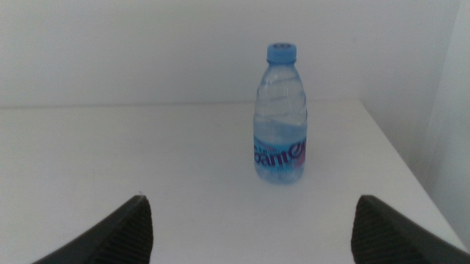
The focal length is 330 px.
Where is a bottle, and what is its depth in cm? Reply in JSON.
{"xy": [280, 118], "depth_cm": 37.5}
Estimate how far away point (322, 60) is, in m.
0.594
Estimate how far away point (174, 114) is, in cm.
61.3
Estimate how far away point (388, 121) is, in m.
0.648
